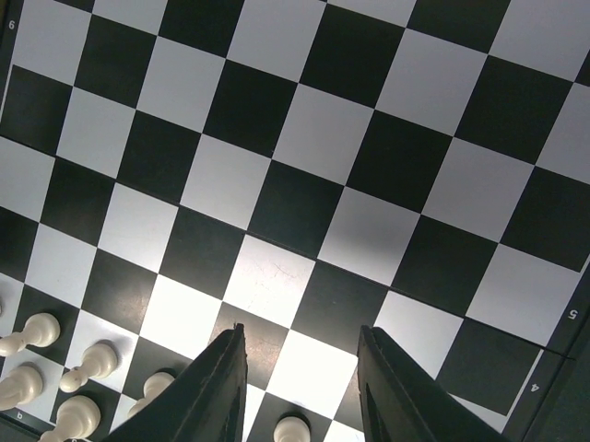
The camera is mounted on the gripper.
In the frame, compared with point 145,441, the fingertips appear higher.
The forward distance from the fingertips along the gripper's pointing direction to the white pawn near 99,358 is 4.5 centimetres.
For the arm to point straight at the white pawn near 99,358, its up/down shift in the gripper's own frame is 5.4 centimetres down.
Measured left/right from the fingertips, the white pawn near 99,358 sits 9.0 centimetres to the left.
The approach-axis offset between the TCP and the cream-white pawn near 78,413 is 3.6 centimetres.
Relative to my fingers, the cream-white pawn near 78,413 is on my left.
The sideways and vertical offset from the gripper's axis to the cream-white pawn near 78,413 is 10.1 centimetres to the left and 8.0 centimetres down.
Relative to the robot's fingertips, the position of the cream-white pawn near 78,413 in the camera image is lower.
